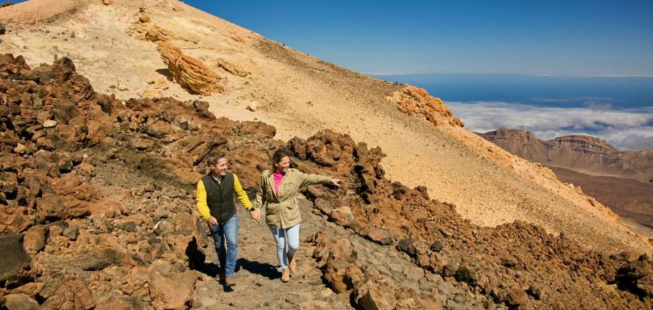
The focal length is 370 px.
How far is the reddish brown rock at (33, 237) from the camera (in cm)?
440.2
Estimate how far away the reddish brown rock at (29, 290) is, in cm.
370.1
